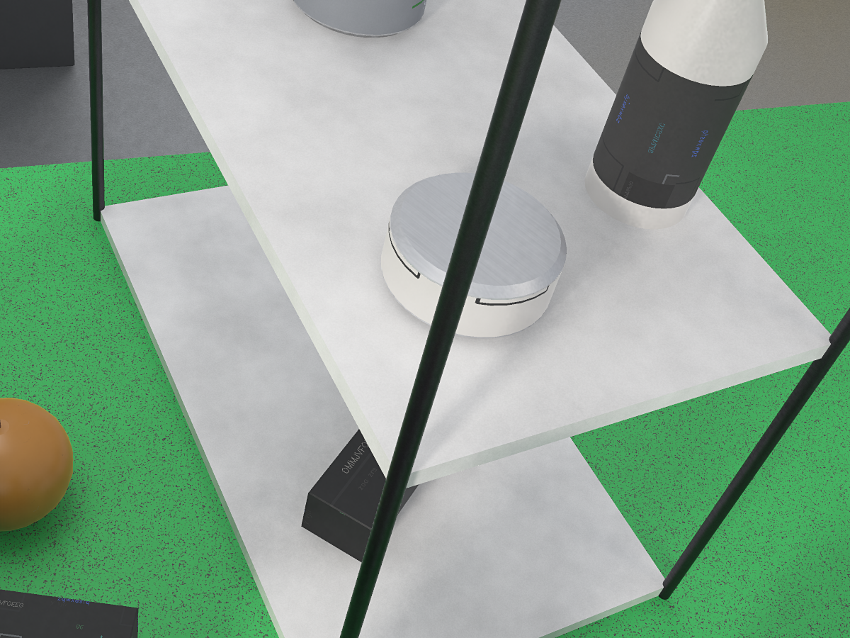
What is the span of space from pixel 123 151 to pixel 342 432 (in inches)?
60.20

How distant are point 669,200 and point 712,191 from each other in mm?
511

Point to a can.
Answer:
(503, 266)

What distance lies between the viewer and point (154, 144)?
218.7 centimetres

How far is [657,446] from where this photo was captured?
841mm

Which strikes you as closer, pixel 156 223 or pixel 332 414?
pixel 332 414

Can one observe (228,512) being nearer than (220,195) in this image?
Yes

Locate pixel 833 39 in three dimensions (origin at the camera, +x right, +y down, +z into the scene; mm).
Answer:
(1102, -754, 3017)

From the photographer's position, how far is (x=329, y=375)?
0.811 meters

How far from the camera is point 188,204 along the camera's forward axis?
0.904 metres

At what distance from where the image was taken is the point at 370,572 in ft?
1.659

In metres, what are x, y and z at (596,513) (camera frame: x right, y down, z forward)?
(0.119, 0.135, 0.773)

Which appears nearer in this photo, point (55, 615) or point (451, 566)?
point (55, 615)

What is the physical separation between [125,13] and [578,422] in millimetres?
2219

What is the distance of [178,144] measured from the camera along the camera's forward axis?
7.222ft

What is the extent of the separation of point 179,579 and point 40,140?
163.4 cm

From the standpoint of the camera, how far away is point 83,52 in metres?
2.344

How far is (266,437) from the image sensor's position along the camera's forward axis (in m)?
0.763
